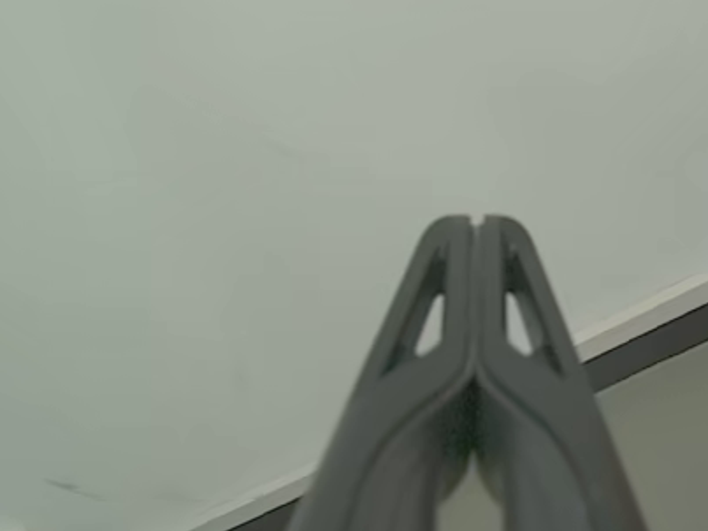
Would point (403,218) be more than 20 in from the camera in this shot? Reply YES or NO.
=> YES
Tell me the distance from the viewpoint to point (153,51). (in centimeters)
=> 68.4 cm or so.
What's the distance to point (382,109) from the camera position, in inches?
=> 26.8 in or so.
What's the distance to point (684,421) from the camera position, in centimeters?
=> About 72.7 cm from the camera.
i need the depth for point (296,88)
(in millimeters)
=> About 683 mm.
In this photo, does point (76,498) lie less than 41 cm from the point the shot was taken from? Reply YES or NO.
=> NO
